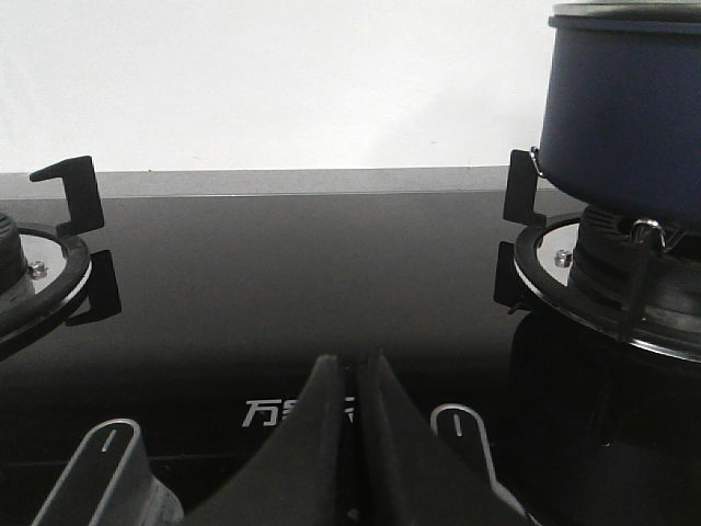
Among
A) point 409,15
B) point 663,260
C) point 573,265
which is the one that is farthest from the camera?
point 409,15

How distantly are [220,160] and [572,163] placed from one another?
1.238 feet

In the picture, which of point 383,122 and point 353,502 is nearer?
point 353,502

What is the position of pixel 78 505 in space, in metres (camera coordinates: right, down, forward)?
(-0.055, 0.053, 0.109)

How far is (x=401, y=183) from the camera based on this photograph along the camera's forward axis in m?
0.514

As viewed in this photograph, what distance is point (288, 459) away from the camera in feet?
0.225

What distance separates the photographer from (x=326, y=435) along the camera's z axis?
0.076 meters

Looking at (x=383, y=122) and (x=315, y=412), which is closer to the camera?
(x=315, y=412)

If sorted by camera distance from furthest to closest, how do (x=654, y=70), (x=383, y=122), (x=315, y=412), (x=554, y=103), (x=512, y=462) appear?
(x=383, y=122)
(x=554, y=103)
(x=654, y=70)
(x=512, y=462)
(x=315, y=412)

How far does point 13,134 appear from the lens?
21.33 inches

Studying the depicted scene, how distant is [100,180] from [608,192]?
1.513ft

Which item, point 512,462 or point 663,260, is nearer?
point 512,462

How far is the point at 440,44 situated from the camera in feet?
1.695

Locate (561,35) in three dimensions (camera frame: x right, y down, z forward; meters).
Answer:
(0.107, -0.105, 0.277)

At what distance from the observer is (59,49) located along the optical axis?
50.7 centimetres

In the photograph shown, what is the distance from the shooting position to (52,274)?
0.330 m

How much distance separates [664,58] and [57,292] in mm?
323

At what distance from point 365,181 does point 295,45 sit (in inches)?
5.66

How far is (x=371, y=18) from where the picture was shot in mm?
506

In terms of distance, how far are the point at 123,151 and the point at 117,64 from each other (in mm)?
86

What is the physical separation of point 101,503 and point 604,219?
28.8 centimetres

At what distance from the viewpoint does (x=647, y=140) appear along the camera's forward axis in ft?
0.776

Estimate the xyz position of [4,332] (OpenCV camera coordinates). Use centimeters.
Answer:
(-17.7, 4.7, 27.9)
